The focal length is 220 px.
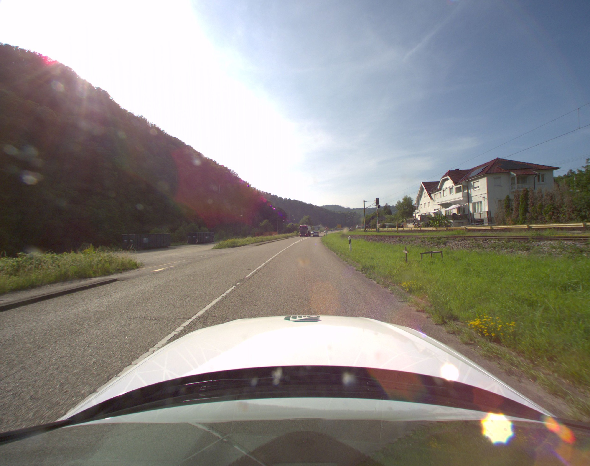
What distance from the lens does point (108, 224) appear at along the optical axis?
2909 inches

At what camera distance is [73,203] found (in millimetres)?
78840

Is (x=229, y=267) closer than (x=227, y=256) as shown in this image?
Yes

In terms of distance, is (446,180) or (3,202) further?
(3,202)

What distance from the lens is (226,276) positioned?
809 cm

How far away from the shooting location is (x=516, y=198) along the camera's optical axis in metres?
25.0

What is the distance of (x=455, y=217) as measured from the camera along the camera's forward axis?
1608 inches

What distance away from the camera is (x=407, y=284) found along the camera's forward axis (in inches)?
210

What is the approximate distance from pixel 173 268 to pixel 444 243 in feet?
45.4

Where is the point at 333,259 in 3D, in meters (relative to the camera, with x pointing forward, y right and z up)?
(12.20, 1.92, -1.53)

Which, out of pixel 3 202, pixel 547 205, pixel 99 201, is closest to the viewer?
pixel 547 205

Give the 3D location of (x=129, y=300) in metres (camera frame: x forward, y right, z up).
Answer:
(5.22, -4.01, -1.60)

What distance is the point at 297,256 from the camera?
14.7 metres

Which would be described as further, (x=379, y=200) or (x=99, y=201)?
(x=99, y=201)

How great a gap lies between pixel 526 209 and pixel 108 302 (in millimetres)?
34508

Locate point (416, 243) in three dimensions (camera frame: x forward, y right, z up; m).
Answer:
(14.22, 7.56, -0.77)

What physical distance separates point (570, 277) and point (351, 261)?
22.8 ft

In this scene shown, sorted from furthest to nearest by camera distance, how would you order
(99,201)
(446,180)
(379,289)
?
(99,201), (446,180), (379,289)

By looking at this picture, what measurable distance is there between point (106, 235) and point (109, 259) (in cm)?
9103

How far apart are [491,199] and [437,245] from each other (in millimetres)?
33937

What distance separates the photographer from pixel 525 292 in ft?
11.7

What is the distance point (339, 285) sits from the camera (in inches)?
249

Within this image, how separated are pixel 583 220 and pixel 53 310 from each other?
1301 inches
